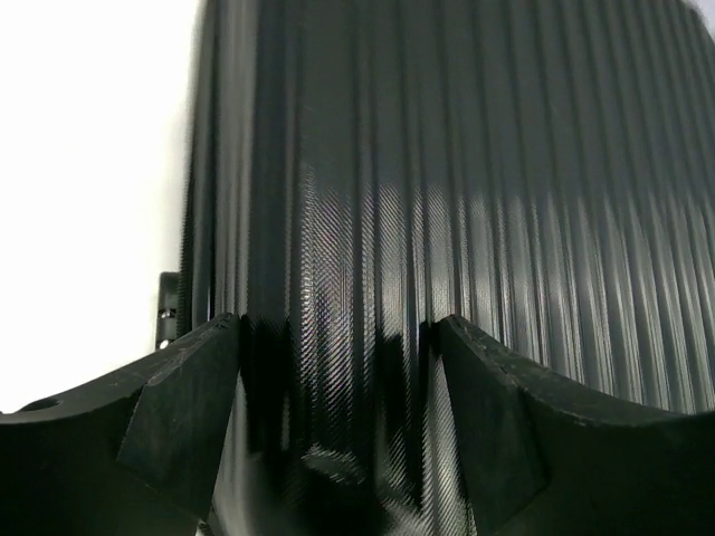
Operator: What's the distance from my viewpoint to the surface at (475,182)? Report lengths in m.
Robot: around 0.170 m
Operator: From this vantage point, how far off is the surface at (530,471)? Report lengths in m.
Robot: around 0.077 m
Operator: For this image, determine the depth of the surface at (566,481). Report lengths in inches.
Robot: around 2.5 in
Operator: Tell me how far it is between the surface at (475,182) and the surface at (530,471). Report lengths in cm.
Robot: around 11.8 cm
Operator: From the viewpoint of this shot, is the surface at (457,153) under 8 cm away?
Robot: no
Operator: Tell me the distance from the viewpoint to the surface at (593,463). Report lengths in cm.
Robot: around 5.7 cm
